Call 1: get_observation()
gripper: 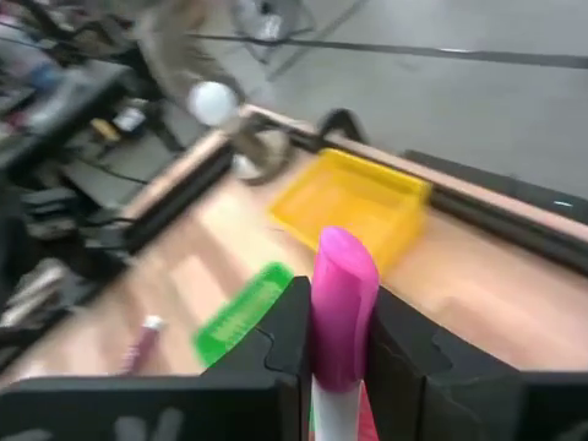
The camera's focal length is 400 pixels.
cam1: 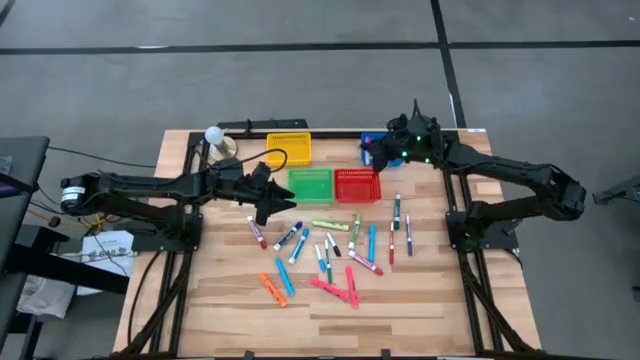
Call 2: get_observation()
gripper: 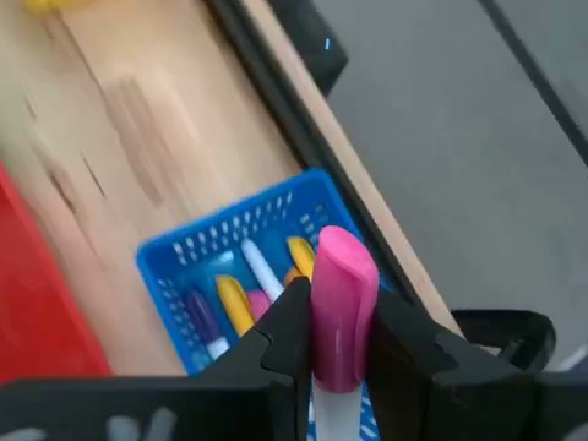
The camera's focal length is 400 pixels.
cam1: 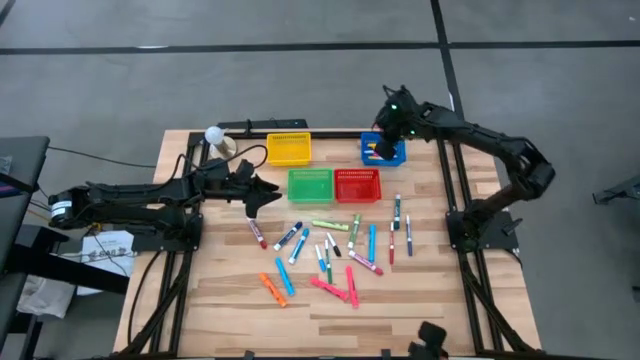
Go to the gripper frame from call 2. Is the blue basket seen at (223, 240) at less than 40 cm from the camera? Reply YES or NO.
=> YES
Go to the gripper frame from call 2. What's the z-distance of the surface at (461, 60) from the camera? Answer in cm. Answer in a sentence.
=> Its depth is about 147.2 cm.
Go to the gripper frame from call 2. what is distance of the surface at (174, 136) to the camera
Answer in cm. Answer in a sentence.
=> That's 26.5 cm.
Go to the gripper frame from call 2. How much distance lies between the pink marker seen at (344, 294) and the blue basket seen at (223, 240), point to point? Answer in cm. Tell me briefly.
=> ~16.6 cm
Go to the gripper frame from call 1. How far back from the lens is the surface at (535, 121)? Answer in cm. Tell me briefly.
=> About 158.2 cm.
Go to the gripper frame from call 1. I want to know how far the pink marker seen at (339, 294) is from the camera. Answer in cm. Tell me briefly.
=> 8.0 cm or so.
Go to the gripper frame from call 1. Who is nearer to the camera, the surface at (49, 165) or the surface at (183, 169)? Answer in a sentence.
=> Pretty sure it's the surface at (183, 169).
